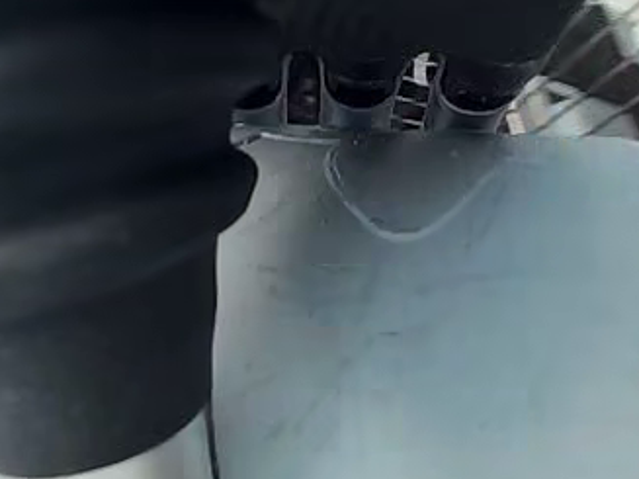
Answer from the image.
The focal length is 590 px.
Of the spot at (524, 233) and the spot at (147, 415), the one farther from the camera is the spot at (524, 233).
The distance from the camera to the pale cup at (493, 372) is 9.0 cm.
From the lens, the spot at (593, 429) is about 9.3 cm away.
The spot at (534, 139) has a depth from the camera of 10.5 cm.
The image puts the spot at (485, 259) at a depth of 9.3 cm.
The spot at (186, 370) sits 6.2 cm from the camera.
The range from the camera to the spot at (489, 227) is 9.5 cm.
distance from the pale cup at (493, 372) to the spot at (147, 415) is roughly 5.3 cm
